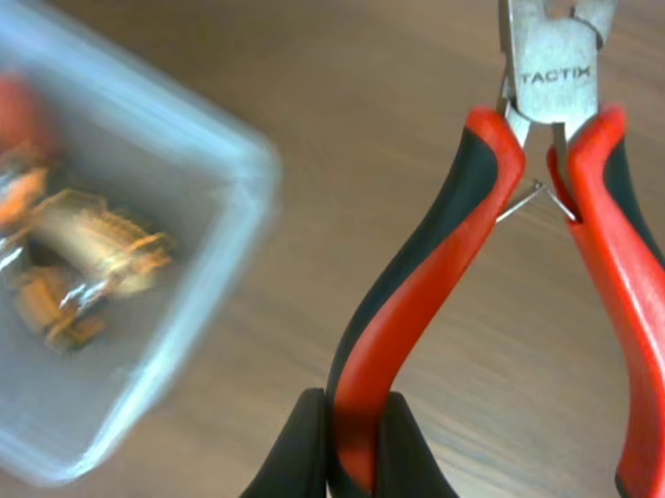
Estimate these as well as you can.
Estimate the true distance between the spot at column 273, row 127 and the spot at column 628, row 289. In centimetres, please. 28.5 cm.
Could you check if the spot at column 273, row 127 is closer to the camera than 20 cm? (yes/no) No.
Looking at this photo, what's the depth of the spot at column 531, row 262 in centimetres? 31.4 cm.
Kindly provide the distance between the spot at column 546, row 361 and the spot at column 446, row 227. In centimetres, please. 27.5 cm.
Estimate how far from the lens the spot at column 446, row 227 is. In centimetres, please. 7.8 cm.
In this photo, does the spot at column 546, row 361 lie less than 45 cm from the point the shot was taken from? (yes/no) Yes.
